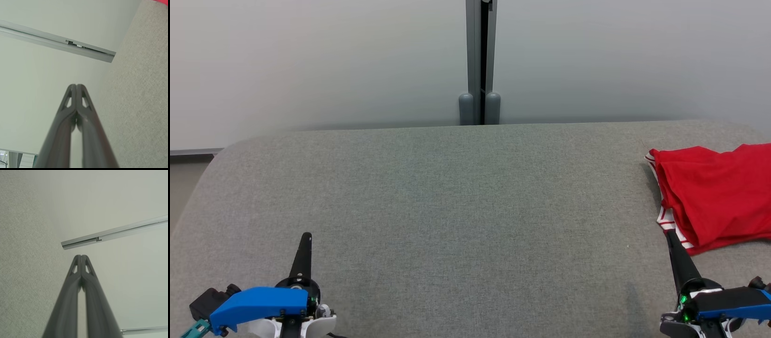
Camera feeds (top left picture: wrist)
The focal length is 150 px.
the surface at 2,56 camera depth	71.0 cm.
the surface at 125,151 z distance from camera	25.5 cm.
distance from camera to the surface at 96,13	60.9 cm.
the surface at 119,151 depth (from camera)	27.2 cm.
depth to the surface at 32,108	93.1 cm.
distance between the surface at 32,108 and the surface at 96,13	68.0 cm.
